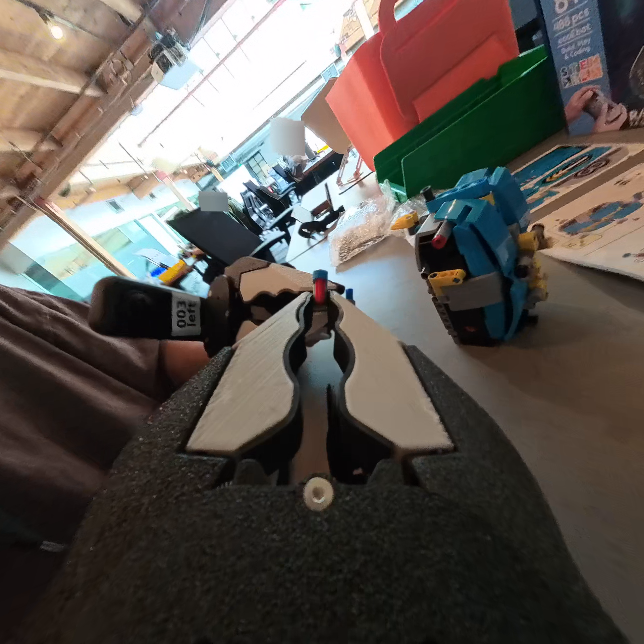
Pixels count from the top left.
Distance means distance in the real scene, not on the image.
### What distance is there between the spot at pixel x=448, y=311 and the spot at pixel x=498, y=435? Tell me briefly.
Roughly 6.5 inches in a straight line.

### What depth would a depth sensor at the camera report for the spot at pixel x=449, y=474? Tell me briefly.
The spot at pixel x=449, y=474 sits about 2.3 inches away.

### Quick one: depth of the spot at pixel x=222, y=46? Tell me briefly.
181.2 inches from the camera.

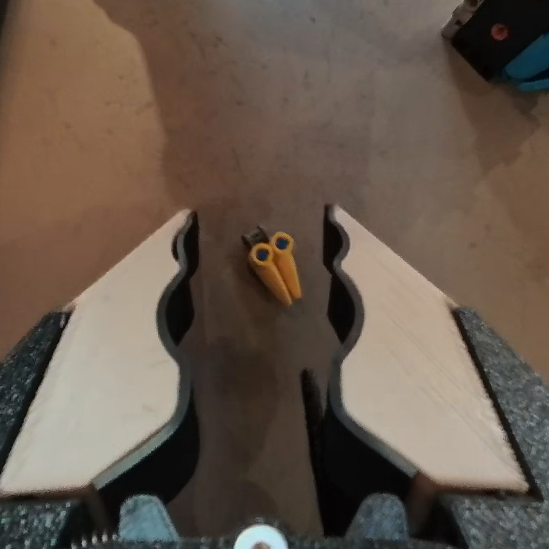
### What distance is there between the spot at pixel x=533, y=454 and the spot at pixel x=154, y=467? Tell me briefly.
Roughly 2.2 inches in a straight line.

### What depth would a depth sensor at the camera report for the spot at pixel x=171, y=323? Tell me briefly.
The spot at pixel x=171, y=323 sits about 3.9 inches away.

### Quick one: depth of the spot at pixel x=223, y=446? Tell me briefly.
6.2 inches from the camera.

